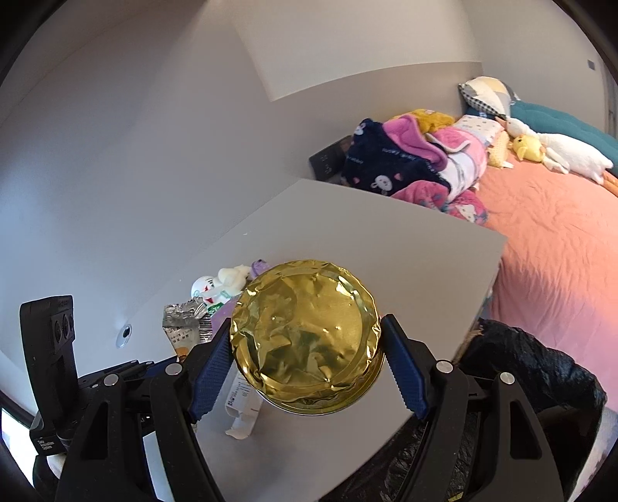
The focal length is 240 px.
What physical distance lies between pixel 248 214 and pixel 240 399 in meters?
0.420

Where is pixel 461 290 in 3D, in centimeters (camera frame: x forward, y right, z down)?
(24.0, 18.1, 3.6)

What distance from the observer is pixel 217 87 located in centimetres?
37.1

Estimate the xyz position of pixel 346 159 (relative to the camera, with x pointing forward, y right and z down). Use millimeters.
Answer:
(605, 100, -275)

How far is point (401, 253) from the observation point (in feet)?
1.025

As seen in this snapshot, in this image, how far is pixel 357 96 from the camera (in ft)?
1.953

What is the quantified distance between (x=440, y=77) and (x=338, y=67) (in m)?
0.823

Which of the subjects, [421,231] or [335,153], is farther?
[335,153]

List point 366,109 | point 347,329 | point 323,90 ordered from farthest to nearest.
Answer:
1. point 366,109
2. point 323,90
3. point 347,329

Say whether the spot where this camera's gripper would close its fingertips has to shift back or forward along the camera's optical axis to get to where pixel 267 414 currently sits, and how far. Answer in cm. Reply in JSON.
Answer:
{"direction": "forward", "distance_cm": 8.7}

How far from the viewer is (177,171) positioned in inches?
15.73

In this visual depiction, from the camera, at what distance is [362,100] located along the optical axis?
613 millimetres

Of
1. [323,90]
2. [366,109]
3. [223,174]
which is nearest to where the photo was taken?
[223,174]

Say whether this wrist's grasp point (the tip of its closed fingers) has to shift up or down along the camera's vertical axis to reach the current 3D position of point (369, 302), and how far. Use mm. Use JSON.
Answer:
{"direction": "up", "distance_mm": 18}

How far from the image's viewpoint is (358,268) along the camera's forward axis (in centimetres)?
32.2

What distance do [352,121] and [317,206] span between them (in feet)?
1.196

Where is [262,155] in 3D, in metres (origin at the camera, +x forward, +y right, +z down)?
(0.504, -0.108, -0.241)

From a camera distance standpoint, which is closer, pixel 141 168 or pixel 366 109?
pixel 141 168

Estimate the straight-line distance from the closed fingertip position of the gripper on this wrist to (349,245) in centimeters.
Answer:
24.5

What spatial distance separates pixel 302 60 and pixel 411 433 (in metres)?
0.788

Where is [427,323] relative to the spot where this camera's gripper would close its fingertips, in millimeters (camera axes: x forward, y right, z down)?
(102, 128, 33)

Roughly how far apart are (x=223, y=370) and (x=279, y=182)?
1.735 ft

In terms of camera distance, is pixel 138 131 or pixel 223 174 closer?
pixel 138 131

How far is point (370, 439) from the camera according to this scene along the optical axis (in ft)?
0.555

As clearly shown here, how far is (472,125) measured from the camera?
3.116 feet

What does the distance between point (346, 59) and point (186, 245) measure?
26.89 inches

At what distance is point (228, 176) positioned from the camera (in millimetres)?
475
